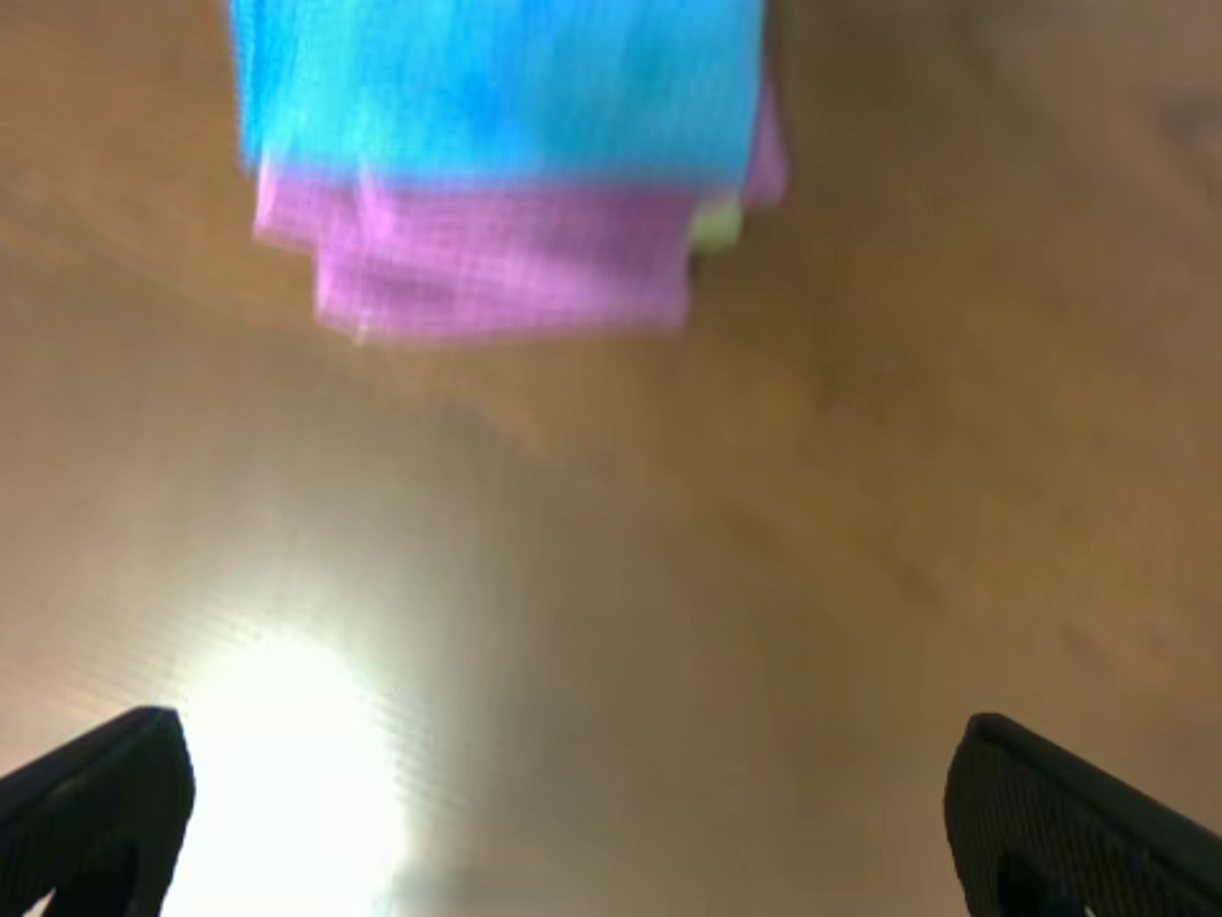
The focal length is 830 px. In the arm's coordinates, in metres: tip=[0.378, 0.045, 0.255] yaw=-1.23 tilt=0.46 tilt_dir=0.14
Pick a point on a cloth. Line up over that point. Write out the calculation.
Cloth: at (411, 90)
Going straight down, the gripper lands at: (499, 534)
Error right in the image ≈ -0.031 m
Error up in the image ≈ 0.150 m
Image right, in the arm's axes = (cos(yaw), sin(yaw)) = (cos(-1.23), sin(-1.23)) = (0.334, -0.942)
Image up, in the arm's axes = (-sin(yaw), cos(yaw)) = (0.942, 0.334)
Move = error right × image right + error up × image up = -0.031 × (0.334, -0.942) + 0.150 × (0.942, 0.334) = (0.131, 0.079) m
Target = tip + move = (0.378, 0.045) + (0.131, 0.079) = (0.509, 0.124) m
Length of the move = √(0.131² + 0.079²) = 0.153 m
Lined up before the move (within 0.02 m)? 0.153 ≥ 0.02, so no
